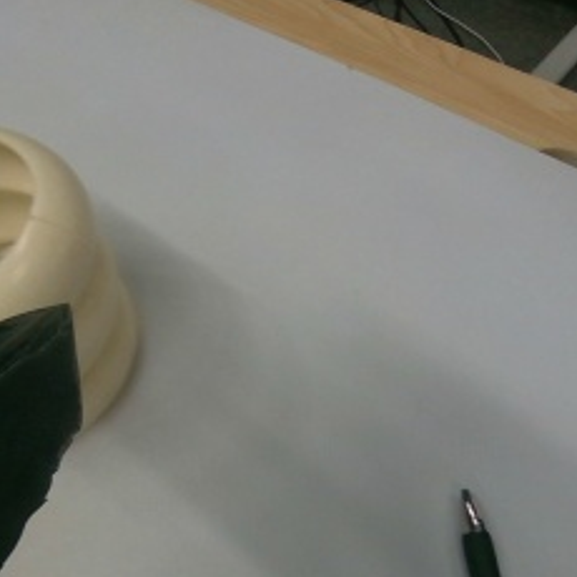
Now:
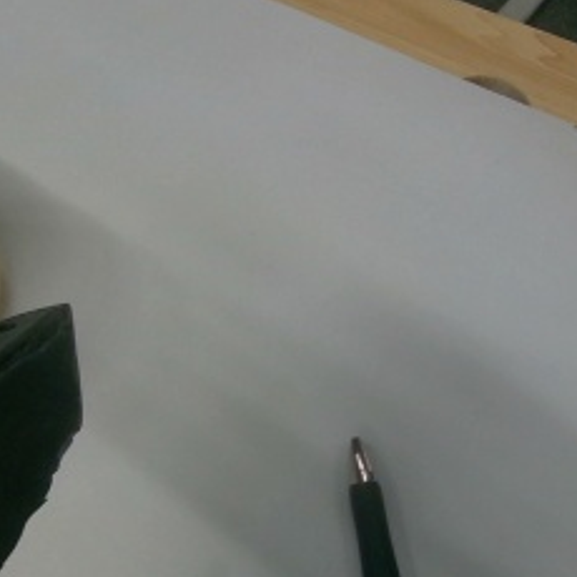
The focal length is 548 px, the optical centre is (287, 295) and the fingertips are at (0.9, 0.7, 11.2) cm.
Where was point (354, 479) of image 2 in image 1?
[466, 527]
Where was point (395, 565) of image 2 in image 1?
out of view
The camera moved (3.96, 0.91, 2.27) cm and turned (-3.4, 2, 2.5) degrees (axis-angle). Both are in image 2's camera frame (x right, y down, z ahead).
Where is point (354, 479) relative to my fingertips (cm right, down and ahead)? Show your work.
Same point in image 1: (466, 527)
Lens distortion: small
Corrected for the turn = (466, 527) rotated by (3.4, -2, -2.5) degrees = (450, 480)
Disparity in x = 450 − 354 = 96 px
Pixels from centre = 450 − 287 = 163 px
Depth = (focal length × move right − pixels from centre × move ahead) / disparity = (548 × 3.96 − 163 × 2.27) / 96 = (2170.08 − 370.01) / 96 = 1800.07 / 96 = 18.8 cm
Right of the camera = (x − centre x) × depth / focal length = (354 − 287) × 18.8 / 548 = 2.3 cm
Down from the camera = (y − centre y) × depth / focal length = (479 − 295) × 18.8 / 548 = 6.3 cm
From the fingertips = (right, down, depth) − fingertips = (2.3, 6.3, 18.8) − (0.9, 0.7, 11.2) = (1.4, 5.6, 7.6) cm
Between the fingers? no
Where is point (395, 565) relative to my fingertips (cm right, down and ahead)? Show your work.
Same point in image 1: out of view, so can't triangulate
Estimated depth ≈ 17.3 cm
Right of the camera = (x − centre x) × depth / focal length = (395 − 287) × 17.3 / 548 = 3.4 cm
Down from the camera = (y − centre y) × depth / focal length = (565 − 295) × 17.3 / 548 = 8.5 cm
From the fingertips = (right, down, depth) − fingertips = (3.4, 8.5, 17.3) − (0.9, 0.7, 11.2) = (2.5, 7.8, 6.1) cm
Between the fingers? no
